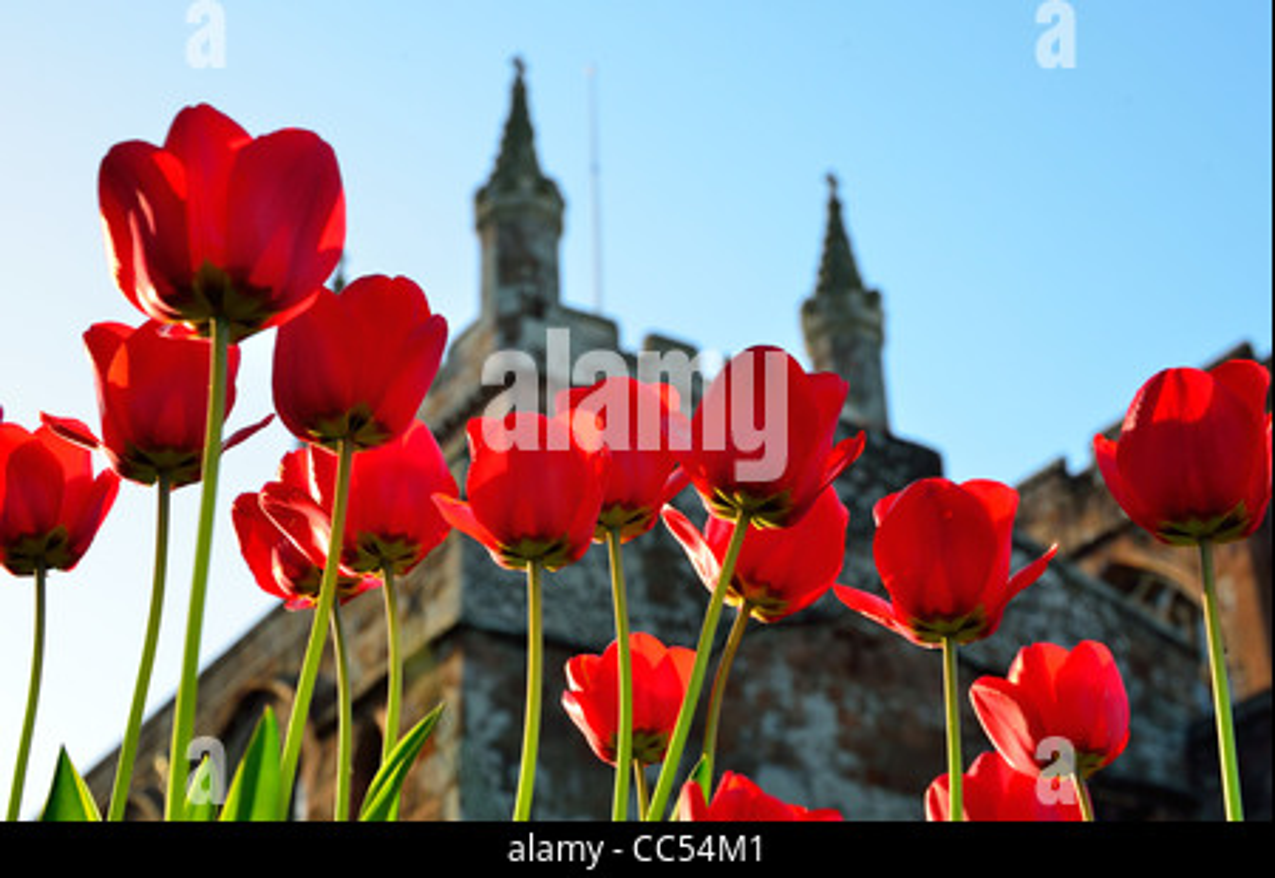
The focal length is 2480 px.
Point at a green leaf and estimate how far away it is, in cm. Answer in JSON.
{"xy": [398, 771], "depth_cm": 86.5}
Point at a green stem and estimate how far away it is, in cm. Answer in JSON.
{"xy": [199, 573], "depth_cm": 84.6}
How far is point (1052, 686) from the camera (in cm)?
91.8
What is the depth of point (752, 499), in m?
0.879
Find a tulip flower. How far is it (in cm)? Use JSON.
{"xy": [219, 281], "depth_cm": 85.7}
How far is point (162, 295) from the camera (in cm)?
85.7
